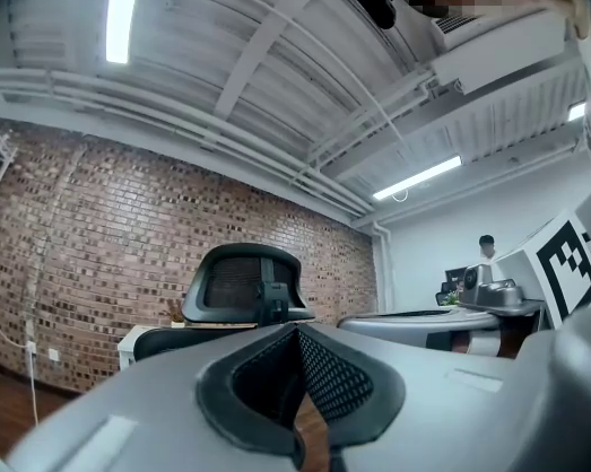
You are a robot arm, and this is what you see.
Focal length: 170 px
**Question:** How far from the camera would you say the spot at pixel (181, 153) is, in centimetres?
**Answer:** Approximately 154.7 cm.

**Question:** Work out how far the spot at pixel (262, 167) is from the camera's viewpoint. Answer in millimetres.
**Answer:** Approximately 1940 mm.

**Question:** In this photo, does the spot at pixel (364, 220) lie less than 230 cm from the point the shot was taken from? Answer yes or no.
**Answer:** No.

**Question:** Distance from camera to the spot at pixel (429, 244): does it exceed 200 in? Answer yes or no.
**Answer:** No.

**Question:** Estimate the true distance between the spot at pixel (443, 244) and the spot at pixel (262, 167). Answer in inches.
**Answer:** Approximately 127.1 in.

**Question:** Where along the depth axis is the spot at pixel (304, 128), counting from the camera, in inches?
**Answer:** Approximately 74.2 in.

